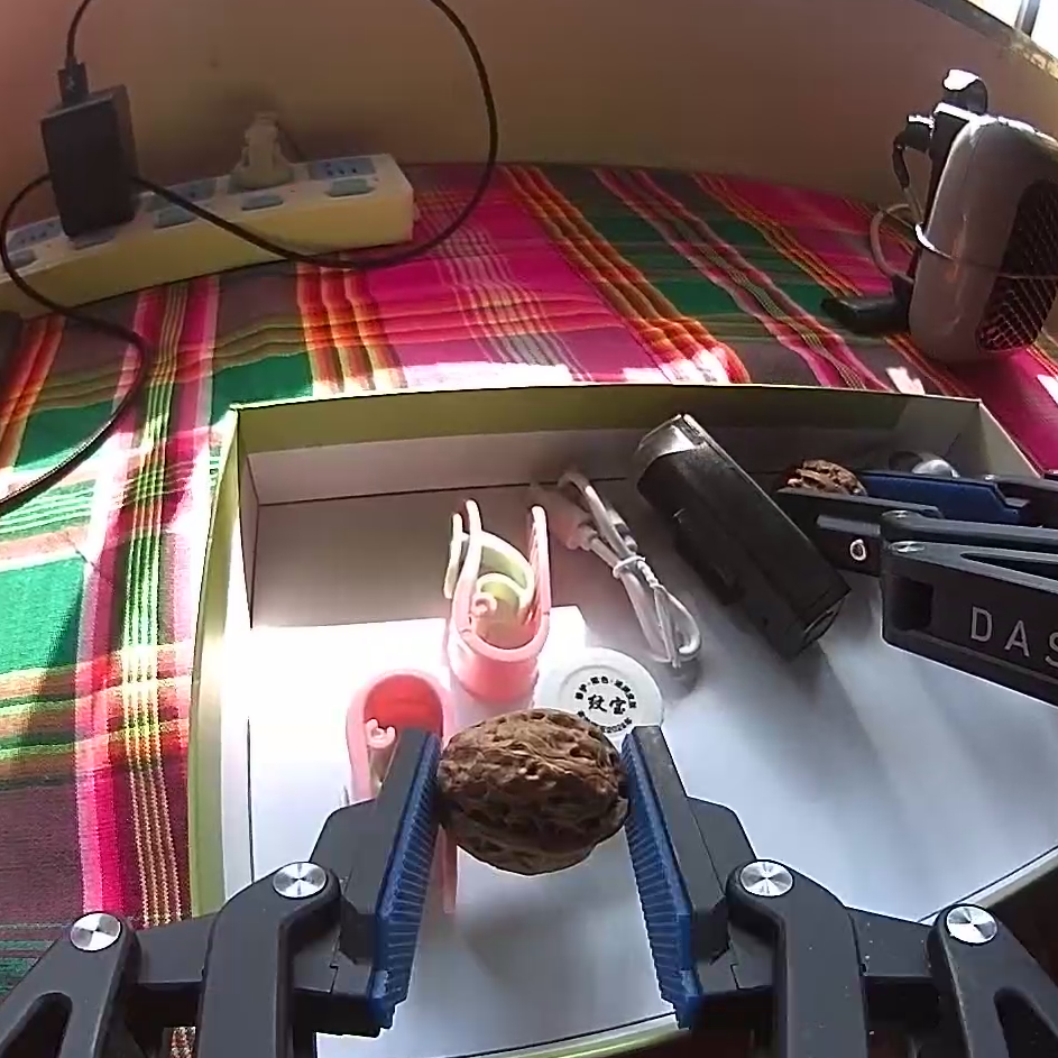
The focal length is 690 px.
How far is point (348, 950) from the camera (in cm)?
7.2
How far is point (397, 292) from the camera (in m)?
0.265
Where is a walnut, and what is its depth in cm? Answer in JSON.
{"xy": [531, 783], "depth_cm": 10.2}
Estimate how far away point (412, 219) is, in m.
0.293
